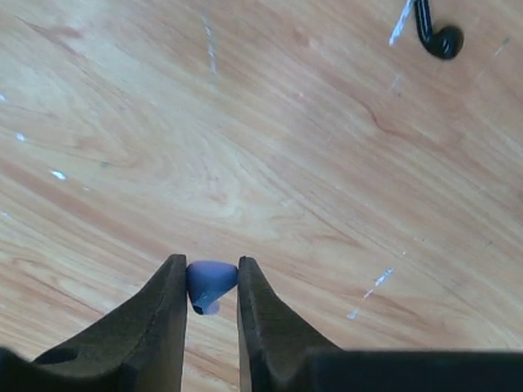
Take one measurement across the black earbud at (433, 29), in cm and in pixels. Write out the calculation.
Physical span ≈ 2.7 cm
Edges: (415, 11), (457, 53)
Span in the image = sqrt((457 - 415)^2 + (53 - 11)^2) = 59 px
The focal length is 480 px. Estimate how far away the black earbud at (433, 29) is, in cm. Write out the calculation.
Depth = focal length * physical span / span in the image = 480 * 2.7 / 59 = 22.0 cm
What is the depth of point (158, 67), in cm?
22.5
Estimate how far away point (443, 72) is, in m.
0.227
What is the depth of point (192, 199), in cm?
25.6
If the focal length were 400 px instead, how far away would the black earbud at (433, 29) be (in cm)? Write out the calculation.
Depth = focal length * physical span / span in the image = 400 * 2.7 / 59 = 18.3 cm
